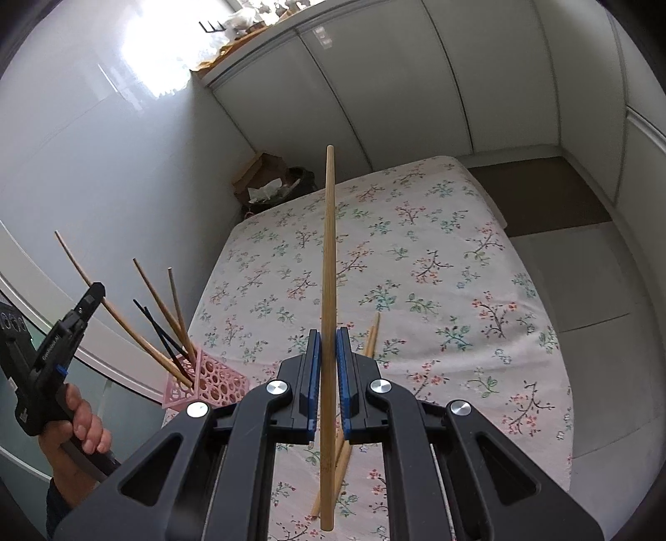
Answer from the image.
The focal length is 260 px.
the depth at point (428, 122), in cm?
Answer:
70.6 centimeters
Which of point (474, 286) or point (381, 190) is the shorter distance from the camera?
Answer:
point (474, 286)
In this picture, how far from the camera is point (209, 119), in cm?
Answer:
71.7 centimeters
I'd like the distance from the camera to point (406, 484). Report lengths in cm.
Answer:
4.0 centimeters
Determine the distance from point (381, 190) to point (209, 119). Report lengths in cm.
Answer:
70.9 centimeters
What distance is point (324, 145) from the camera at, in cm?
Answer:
86.5 centimeters
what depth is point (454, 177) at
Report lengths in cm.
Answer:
38.7 centimeters
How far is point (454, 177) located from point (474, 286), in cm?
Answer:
22.4 centimeters
